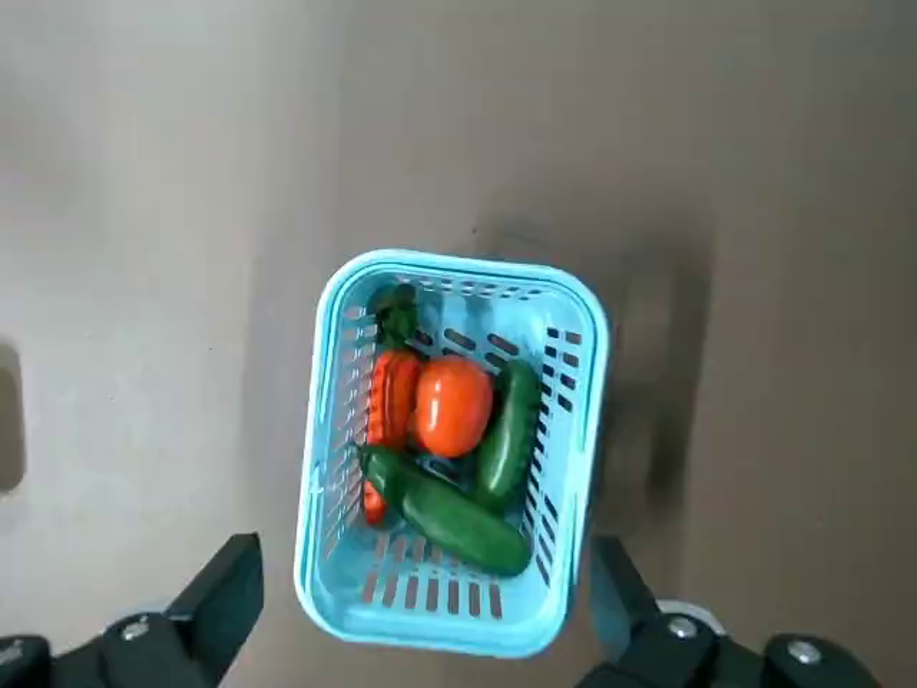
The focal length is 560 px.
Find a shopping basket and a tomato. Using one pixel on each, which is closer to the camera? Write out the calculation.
Shopping basket: at (573, 429), depth ≈ 39.9 cm
Tomato: at (454, 404), depth ≈ 46.1 cm
Comparison: 39.9 < 46.1
Answer: shopping basket
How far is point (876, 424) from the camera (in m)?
0.538
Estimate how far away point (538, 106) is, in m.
0.510
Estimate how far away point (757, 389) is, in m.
0.534
